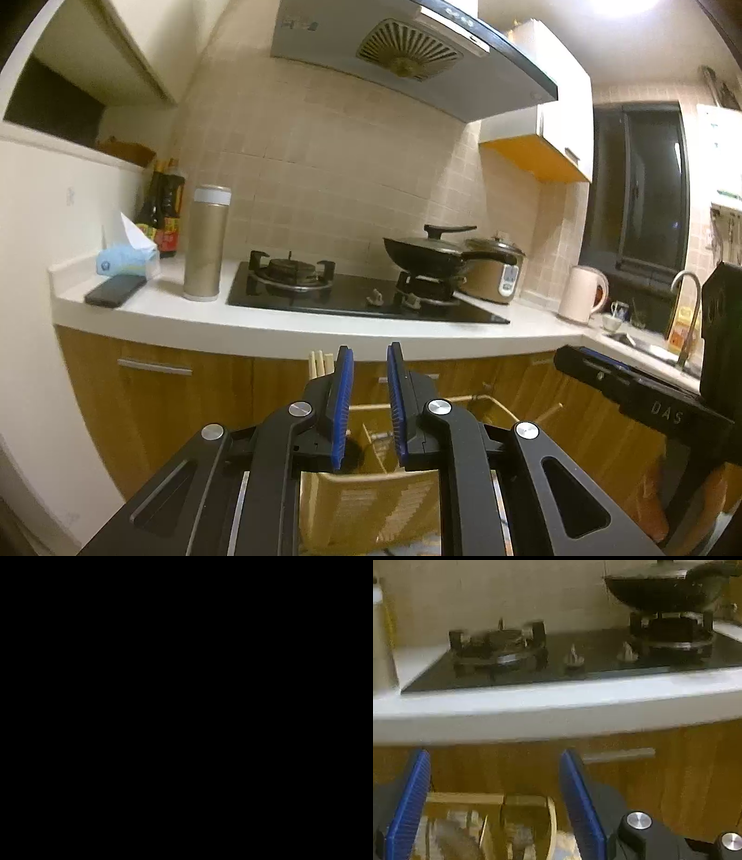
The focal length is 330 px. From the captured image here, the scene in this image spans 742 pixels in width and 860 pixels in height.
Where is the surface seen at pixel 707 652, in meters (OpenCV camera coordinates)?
(0.313, -0.109, 0.627)

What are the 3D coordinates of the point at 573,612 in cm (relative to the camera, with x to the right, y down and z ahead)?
(5.5, -29.5, 98.7)

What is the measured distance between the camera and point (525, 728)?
1.559ft

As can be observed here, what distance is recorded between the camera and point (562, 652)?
0.70m

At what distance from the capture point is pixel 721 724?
1.636ft

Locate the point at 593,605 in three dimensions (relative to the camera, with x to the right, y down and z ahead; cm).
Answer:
(11.6, -31.6, 98.0)

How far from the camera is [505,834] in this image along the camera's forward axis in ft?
0.74

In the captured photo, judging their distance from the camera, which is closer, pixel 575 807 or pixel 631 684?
pixel 575 807

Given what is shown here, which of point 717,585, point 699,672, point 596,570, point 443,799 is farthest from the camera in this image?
point 596,570

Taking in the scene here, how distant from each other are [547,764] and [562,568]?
657 millimetres

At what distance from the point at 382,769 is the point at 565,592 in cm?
72.4

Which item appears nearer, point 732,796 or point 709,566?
point 709,566

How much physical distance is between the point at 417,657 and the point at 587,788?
84.5cm

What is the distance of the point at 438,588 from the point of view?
0.94 meters

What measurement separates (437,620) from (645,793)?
2.656 ft

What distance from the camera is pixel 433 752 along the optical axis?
503mm

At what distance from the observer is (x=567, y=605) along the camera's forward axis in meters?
0.98

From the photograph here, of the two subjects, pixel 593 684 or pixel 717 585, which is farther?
pixel 717 585

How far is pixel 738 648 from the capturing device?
24.99 inches

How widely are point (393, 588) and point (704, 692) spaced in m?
0.95

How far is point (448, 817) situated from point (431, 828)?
2.2 centimetres

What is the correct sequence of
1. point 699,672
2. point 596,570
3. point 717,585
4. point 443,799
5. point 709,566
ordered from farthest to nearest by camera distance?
point 596,570, point 717,585, point 699,672, point 709,566, point 443,799

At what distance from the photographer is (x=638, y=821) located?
8.4 cm
